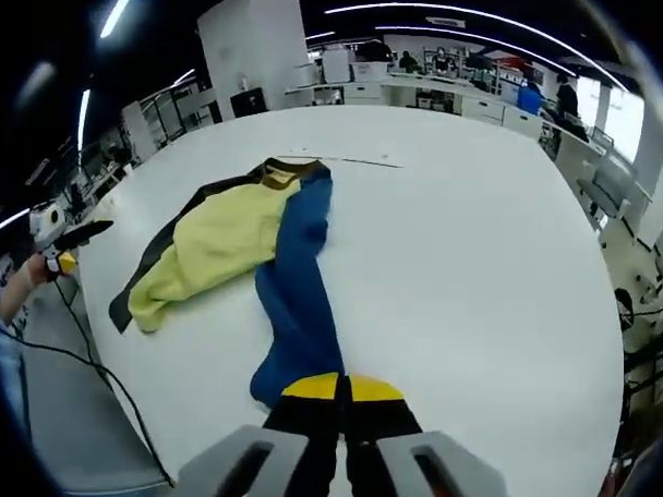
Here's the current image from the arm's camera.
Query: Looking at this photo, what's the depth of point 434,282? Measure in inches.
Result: That's 8.7 inches.
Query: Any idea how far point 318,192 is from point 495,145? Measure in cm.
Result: I get 55.7 centimetres.
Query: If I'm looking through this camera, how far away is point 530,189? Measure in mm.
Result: 329 millimetres.
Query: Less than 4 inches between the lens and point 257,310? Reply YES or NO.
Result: NO
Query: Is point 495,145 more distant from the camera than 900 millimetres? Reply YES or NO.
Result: NO
